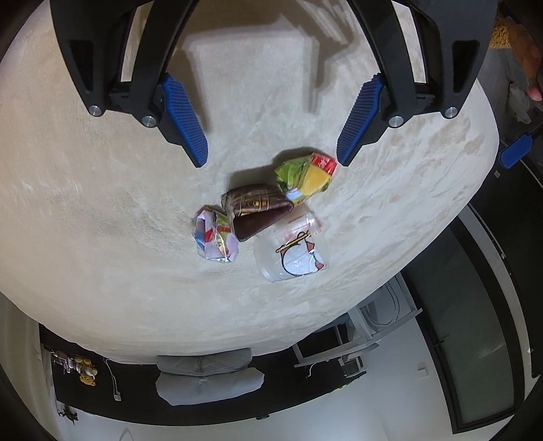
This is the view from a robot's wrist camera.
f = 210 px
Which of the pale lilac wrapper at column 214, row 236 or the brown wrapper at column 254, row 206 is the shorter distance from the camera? brown wrapper
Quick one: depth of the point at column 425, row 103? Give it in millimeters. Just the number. 62
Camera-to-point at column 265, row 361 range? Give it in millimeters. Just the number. 1462
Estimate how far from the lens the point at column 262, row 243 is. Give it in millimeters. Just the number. 230
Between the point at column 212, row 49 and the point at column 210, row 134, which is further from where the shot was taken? point at column 210, row 134
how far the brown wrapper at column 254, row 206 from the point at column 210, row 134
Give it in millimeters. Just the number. 65
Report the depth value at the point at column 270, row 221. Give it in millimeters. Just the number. 166
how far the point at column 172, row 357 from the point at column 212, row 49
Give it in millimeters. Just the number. 1379
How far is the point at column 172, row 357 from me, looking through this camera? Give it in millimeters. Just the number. 921
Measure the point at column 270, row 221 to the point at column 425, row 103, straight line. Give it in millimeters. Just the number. 135
